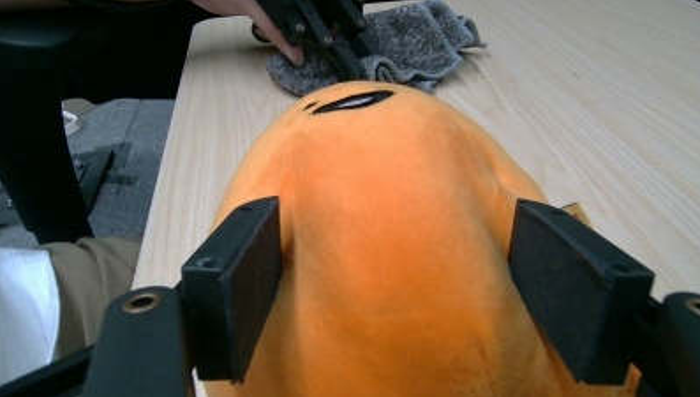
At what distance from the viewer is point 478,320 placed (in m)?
0.079

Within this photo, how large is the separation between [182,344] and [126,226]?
4.069 ft

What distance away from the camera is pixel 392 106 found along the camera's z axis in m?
0.098

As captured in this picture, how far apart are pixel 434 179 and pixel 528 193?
0.031 m

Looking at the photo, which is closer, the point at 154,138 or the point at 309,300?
the point at 309,300

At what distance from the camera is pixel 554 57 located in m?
0.358

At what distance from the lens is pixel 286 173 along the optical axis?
0.098 m

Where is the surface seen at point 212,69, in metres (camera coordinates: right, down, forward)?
(-0.128, -0.120, 0.358)

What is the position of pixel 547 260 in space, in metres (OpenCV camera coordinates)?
(0.040, 0.012, 0.077)

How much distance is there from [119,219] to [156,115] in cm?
56.4

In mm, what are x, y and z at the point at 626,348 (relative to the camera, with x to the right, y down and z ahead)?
(47, 25, 63)

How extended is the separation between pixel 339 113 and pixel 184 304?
0.058 meters

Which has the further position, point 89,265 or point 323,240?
point 89,265

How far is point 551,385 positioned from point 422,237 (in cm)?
4.1

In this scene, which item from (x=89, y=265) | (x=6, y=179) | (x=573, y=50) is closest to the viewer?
(x=89, y=265)

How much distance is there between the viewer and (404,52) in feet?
1.115

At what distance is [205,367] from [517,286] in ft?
0.221

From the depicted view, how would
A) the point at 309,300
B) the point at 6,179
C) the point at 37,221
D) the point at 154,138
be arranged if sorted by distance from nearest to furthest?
the point at 309,300 → the point at 6,179 → the point at 37,221 → the point at 154,138

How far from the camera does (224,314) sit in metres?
0.065

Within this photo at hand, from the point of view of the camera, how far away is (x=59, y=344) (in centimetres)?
24.9

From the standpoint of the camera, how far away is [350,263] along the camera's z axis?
83mm

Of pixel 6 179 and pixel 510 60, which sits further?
pixel 6 179

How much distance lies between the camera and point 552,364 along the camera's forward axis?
3.20 inches
